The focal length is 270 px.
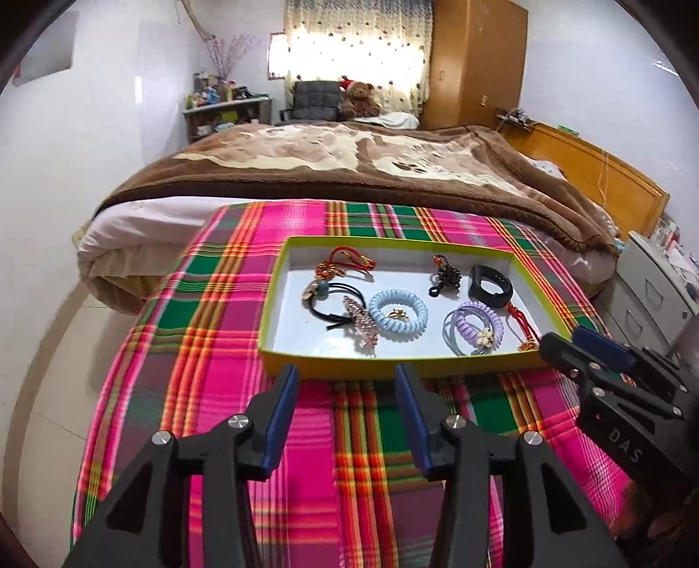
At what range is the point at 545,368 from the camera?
20.3cm

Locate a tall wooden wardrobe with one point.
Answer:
[476,61]

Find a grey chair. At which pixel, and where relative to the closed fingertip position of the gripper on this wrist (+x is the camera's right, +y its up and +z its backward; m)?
(315, 101), offset (-0.266, 1.813, -1.773)

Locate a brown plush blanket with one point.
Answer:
(437, 184)

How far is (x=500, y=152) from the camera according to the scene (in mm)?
1168

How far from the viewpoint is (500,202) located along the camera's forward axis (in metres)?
0.536

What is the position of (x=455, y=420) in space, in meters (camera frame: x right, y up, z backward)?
(0.036, -0.039, -0.076)

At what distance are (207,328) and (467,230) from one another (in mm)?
385

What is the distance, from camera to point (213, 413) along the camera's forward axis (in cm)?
16.1

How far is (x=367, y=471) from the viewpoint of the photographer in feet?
0.472

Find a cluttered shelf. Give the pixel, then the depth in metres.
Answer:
[223, 109], 1.788 metres

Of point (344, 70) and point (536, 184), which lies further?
point (344, 70)

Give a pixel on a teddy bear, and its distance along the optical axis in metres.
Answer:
(358,98), 1.935 metres

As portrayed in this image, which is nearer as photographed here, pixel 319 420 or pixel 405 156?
pixel 319 420

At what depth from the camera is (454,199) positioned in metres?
0.532

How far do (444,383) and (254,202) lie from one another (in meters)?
0.384

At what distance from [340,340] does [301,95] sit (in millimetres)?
2546

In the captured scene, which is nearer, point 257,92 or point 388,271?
point 388,271

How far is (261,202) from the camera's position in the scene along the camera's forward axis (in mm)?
405

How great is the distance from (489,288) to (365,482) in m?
0.247

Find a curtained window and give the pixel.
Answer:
(354,48)

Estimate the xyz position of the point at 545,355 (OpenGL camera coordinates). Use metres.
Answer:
(0.124, -0.034, -0.130)

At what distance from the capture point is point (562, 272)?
0.328 metres
